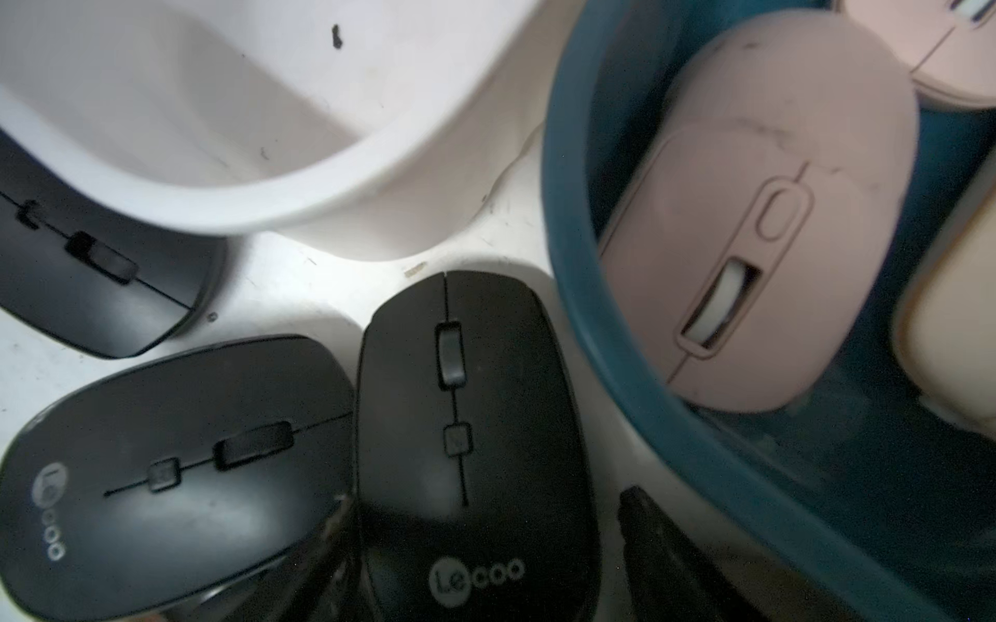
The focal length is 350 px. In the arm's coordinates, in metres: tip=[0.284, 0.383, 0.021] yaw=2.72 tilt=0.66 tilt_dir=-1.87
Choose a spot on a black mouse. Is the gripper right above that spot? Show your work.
Black mouse: at (469, 430)
Spot straight below the gripper: (496, 505)
Error right in the picture ≈ -0.005 m
Error up in the picture ≈ 0.021 m
Picture right, in the arm's axes = (cos(yaw), sin(yaw)) = (cos(2.72), sin(2.72)) = (-0.912, 0.409)
Picture up, in the arm's axes = (-sin(yaw), cos(yaw)) = (-0.409, -0.912)
Move = error right × picture right + error up × picture up = -0.005 × (-0.912, 0.409) + 0.021 × (-0.409, -0.912) = (-0.004, -0.021) m
Goal = tip + move = (0.284, 0.383) + (-0.004, -0.021) = (0.280, 0.362) m
Length of the move = √((-0.004)² + (-0.021)²) = 0.021 m
Lined up (within 0.02 m)? 0.021 ≥ 0.02, so no
